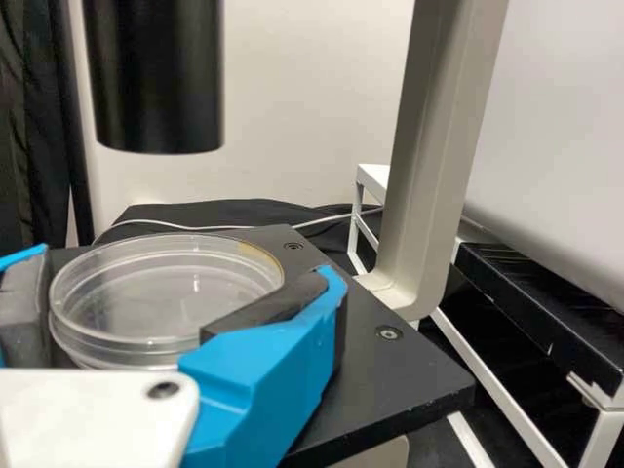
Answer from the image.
Point (232, 193) is at a depth of 105 cm.
In terms of distance to the camera, between point (29, 46) and point (380, 45) the larger belongs to point (380, 45).
From point (609, 148) to point (542, 51) it is 9 cm.
Relative to the camera, point (542, 51) sits at a depth of 30 cm.
Point (609, 148) is at a depth of 25 cm.
